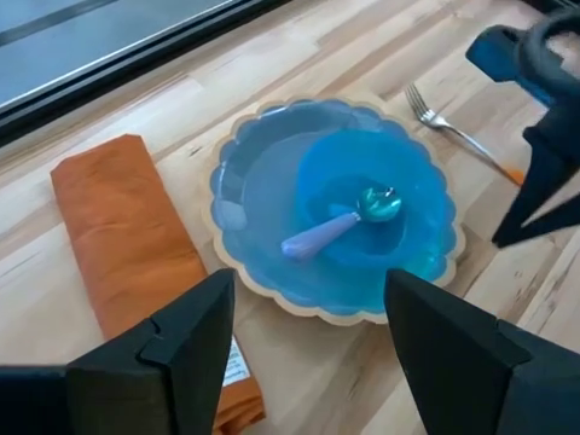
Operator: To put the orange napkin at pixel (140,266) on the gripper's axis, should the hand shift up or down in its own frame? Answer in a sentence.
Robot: In gripper coordinates, pointing straight at the orange napkin at pixel (140,266) requires the gripper to move down.
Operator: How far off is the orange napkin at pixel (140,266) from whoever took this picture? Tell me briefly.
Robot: Maybe 277 mm.
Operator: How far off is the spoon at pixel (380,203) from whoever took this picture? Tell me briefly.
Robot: Maybe 339 mm.
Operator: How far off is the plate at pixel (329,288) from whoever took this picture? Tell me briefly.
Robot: Maybe 306 mm.
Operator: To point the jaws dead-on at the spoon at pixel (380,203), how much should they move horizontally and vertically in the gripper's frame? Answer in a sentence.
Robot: The sideways and vertical offset from the gripper's axis to the spoon at pixel (380,203) is 74 mm to the right and 45 mm down.
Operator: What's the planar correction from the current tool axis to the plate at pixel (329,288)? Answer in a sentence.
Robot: In the tool frame, pointing the fingers straight at the plate at pixel (329,288) calls for a shift of 26 mm to the right and 98 mm down.
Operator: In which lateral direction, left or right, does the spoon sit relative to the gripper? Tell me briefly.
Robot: Hmm, right.
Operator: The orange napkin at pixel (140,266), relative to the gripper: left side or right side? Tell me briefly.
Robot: Left, no doubt.
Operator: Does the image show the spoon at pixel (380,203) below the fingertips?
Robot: No.
